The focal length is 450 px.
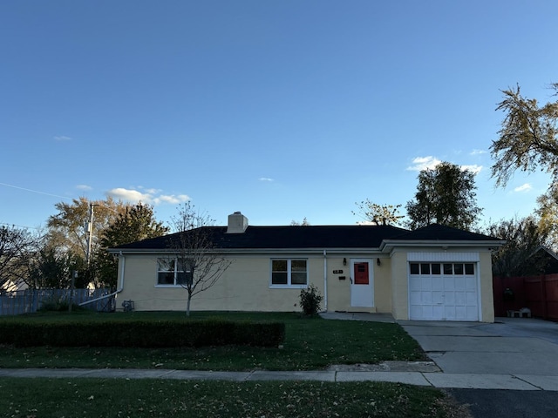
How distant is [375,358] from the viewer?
9.52 metres

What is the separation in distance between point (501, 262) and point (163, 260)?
65.9 ft

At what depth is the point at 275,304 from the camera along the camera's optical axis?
65.0 ft

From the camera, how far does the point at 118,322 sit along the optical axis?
11.2 m

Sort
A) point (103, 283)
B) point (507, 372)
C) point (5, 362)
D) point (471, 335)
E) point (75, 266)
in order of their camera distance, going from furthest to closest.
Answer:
point (103, 283) → point (75, 266) → point (471, 335) → point (5, 362) → point (507, 372)

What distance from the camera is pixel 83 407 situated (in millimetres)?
5902

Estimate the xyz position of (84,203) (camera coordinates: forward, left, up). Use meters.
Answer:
(49.16, 21.30, 0.62)

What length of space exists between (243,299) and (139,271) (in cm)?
509

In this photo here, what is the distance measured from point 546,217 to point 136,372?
74.7 feet

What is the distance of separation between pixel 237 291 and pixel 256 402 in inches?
556

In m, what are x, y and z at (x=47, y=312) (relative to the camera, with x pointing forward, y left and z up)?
(19.81, 10.20, -4.55)

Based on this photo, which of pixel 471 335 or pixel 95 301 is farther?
pixel 95 301

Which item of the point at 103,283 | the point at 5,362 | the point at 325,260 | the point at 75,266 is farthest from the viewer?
the point at 103,283

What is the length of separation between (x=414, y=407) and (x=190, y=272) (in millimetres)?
10696

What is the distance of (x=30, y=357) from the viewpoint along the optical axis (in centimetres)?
1048

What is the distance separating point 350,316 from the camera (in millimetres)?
17234

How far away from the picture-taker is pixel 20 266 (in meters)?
20.9

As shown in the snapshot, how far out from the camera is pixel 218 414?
5.55 meters

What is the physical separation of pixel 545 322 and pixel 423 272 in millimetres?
5129

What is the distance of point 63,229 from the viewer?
160 feet

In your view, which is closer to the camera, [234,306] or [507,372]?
[507,372]

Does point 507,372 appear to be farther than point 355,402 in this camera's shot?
Yes

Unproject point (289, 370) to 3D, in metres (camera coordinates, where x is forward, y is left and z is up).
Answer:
(8.68, -0.19, -3.12)
